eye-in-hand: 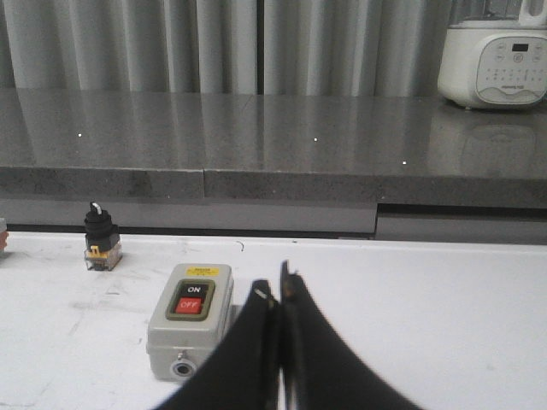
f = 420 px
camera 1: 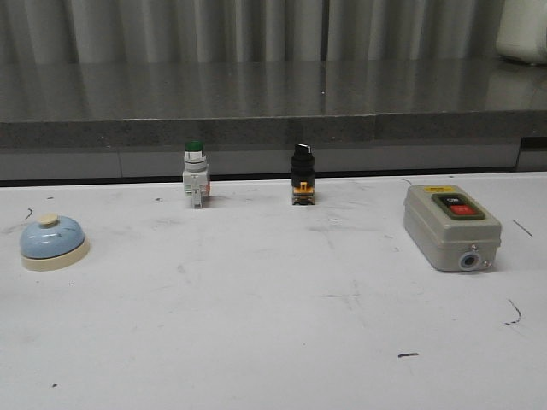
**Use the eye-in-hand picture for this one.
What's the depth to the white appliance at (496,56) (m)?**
~0.798 metres

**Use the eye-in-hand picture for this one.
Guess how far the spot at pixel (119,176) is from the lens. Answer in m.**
~0.529 metres

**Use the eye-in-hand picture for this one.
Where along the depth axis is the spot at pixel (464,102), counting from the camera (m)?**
~0.880 metres

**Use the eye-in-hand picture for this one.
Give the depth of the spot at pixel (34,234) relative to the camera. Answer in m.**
~0.566 metres

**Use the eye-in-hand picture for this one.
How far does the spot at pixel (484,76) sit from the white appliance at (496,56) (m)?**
~0.040 metres

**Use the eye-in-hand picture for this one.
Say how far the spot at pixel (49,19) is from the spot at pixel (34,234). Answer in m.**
~0.775 metres

